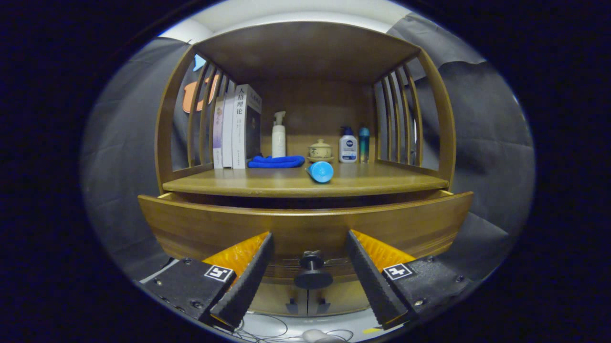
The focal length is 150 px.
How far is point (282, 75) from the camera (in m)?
0.430
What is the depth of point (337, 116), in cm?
50.2
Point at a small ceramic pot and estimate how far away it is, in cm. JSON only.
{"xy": [321, 148], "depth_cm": 45.3}
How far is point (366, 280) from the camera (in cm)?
7.2
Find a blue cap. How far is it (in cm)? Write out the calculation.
Location: (321, 169)
Edges: (310, 171), (333, 171)
Size in the image = 333 - 310 = 23 px
True size ≈ 3.3 cm
Depth = focal length × true size / size in the image = 150 × 3.3 / 23 = 21.5 cm
